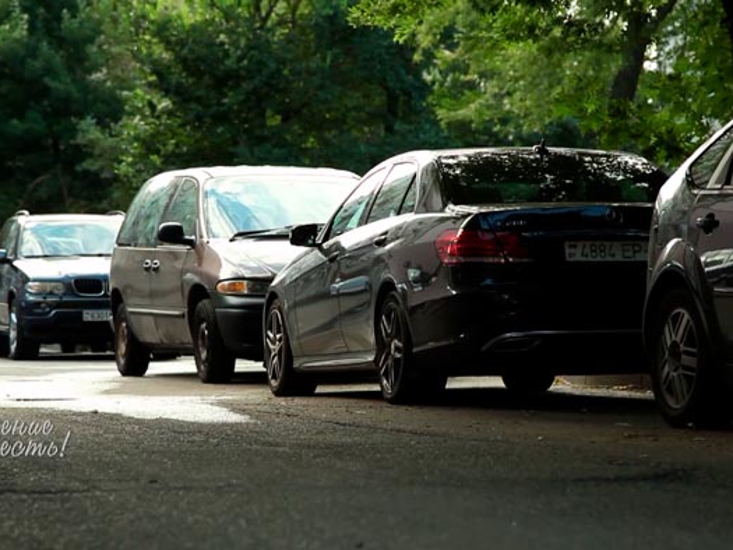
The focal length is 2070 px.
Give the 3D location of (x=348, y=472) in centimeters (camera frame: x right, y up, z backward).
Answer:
(-7, -79, -830)

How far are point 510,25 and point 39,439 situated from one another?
35.6 ft

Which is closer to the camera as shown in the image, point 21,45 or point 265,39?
point 265,39

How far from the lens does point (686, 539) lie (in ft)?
20.5

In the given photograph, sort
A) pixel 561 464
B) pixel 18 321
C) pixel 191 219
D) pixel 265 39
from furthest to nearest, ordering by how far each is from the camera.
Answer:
pixel 265 39 → pixel 18 321 → pixel 191 219 → pixel 561 464

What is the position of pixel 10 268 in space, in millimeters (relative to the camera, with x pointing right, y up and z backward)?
(-4688, 83, -27354)

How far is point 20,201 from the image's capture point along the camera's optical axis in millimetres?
68326

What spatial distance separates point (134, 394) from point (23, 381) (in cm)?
321

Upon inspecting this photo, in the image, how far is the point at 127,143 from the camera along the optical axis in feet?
176

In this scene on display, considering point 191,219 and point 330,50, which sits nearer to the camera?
point 191,219

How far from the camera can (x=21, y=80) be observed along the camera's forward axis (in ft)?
227

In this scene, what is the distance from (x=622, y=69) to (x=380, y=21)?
55.5 ft

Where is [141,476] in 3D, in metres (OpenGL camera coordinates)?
(-0.90, -0.80, -8.28)

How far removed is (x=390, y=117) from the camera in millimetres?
56371

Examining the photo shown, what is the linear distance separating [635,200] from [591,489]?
5.34 m

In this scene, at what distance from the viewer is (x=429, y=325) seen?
1214 centimetres

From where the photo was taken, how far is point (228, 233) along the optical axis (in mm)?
17452

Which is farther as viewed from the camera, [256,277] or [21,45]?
[21,45]

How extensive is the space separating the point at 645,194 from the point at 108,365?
1268cm

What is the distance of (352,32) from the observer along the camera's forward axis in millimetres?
54821

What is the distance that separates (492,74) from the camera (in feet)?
155

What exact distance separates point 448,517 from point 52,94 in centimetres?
6246

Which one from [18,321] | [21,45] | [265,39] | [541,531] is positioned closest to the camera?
[541,531]
